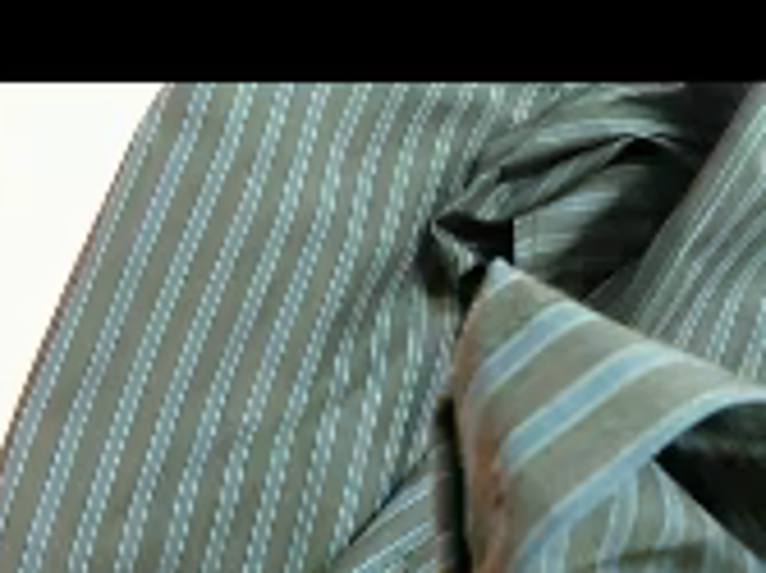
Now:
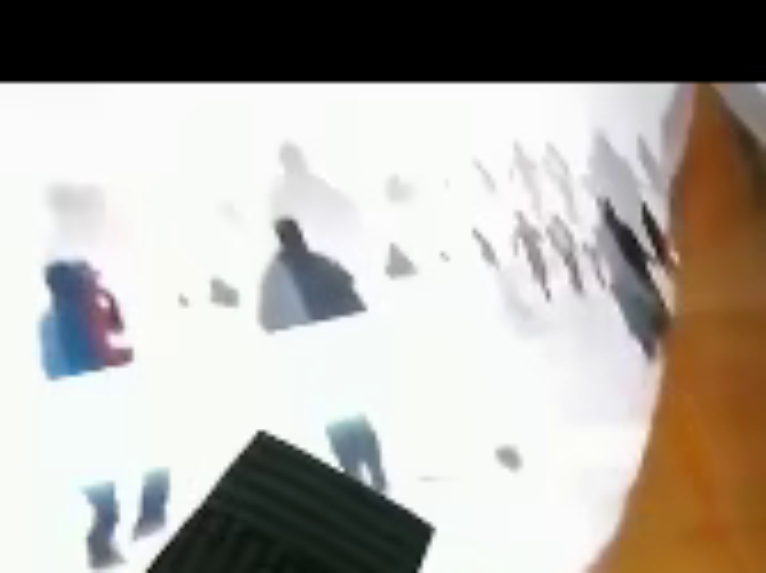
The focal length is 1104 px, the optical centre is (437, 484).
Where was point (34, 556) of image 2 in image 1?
out of view
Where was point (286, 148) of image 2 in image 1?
out of view
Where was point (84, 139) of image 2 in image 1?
out of view
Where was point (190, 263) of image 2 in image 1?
out of view
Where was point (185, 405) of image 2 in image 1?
out of view
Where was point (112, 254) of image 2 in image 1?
out of view
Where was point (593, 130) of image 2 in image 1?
out of view
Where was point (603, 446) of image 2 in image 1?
out of view
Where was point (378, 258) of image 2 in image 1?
out of view
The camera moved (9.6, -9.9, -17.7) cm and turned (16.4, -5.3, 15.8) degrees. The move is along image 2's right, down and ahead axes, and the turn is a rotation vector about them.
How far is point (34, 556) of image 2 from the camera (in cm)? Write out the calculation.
In image 1: out of view, so can't triangulate
Depth ~ 50.7 cm
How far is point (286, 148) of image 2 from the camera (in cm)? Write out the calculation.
In image 1: out of view, so can't triangulate
Depth ~ 61.2 cm
